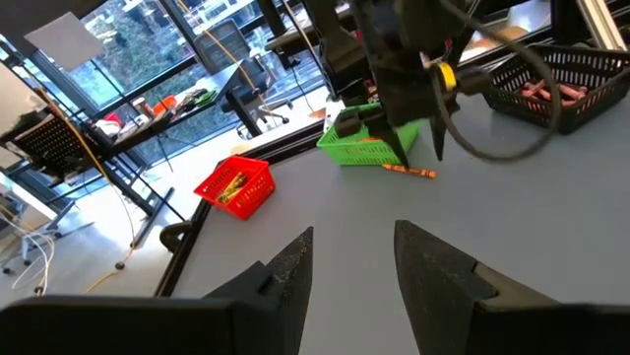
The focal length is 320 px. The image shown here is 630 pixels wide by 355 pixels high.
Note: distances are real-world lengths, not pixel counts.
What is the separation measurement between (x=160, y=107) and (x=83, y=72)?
5.555 feet

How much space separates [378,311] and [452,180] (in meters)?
0.20

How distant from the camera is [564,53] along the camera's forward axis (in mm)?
432

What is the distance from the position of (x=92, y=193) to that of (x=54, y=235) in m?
0.64

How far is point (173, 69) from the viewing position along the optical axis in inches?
125.39

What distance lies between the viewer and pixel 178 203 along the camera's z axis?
111.72 inches

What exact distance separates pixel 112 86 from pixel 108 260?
1.76 metres

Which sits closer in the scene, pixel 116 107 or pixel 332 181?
pixel 332 181

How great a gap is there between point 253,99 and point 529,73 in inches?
89.49

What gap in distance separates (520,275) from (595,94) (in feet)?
0.77

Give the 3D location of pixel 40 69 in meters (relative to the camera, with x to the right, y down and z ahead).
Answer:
(-2.648, -1.059, 3.011)

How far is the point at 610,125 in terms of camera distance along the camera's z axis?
0.37 metres

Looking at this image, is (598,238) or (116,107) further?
(116,107)

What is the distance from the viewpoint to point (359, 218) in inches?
17.65

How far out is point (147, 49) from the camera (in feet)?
10.12

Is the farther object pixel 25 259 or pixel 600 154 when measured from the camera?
pixel 25 259

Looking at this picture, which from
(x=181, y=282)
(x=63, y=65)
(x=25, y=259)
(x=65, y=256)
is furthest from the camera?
(x=25, y=259)

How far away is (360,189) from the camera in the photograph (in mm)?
494

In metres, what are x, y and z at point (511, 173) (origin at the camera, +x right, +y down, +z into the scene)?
(0.236, -0.009, 0.386)

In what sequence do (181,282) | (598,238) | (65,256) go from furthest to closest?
(65,256)
(181,282)
(598,238)

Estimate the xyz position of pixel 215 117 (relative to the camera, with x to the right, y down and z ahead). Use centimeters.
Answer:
(-111.3, -67.8, 344.1)

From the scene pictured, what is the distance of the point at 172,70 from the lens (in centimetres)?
318.9

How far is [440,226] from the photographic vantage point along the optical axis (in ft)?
1.23
